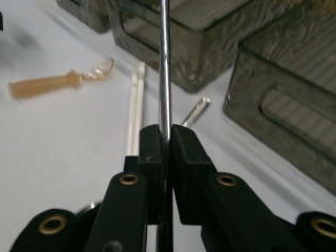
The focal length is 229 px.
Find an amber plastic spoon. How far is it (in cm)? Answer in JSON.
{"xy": [50, 83], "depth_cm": 27.1}
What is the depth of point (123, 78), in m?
0.276
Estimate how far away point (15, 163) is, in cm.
22.3
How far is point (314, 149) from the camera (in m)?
0.163
